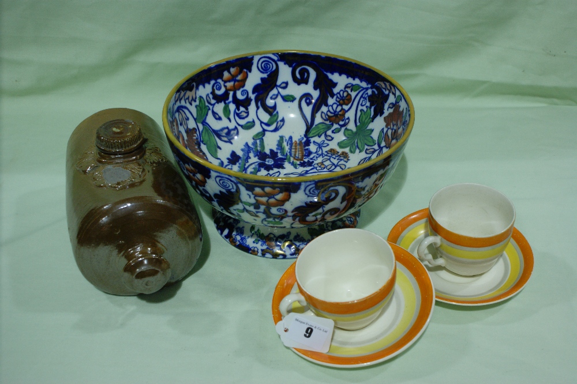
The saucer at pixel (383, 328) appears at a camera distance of 27.4 in.
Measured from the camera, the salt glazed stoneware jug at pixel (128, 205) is 27.6 in away.
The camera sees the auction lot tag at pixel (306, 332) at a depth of 26.5 in.
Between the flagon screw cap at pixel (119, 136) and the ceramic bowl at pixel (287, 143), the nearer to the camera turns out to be the flagon screw cap.
